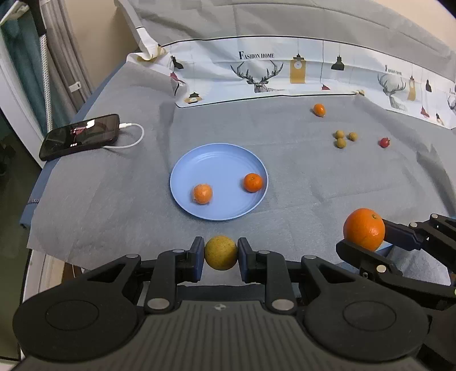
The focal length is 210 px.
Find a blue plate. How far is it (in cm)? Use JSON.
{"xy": [199, 160], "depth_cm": 47.5}
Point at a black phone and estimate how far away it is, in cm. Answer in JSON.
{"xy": [81, 135], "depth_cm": 30.3}
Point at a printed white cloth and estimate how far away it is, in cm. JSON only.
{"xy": [299, 74], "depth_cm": 66.9}
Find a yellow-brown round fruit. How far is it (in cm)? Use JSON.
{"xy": [221, 252], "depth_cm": 12.6}
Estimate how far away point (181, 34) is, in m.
0.556
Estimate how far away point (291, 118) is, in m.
0.581
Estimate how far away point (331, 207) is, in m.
0.405
